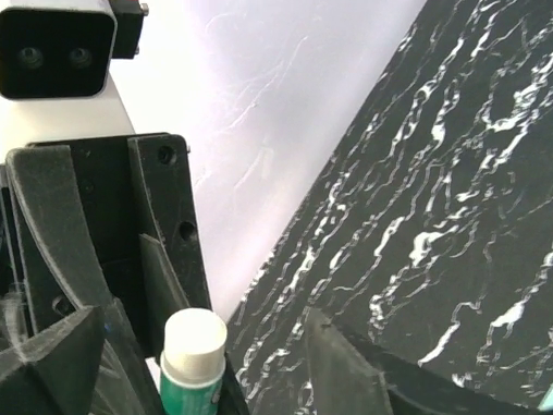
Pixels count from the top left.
1. Please estimate the fingertips' distance from the white cap at 196,327. Answer in inches. Use a full sentence.
The distance separating the white cap at 196,327 from the fingertips is 0.6 in.
2. What's the camera depth reading for the glue stick at 193,362? Answer in inches. Use a full sentence.
The camera sees the glue stick at 193,362 at a depth of 5.1 in.
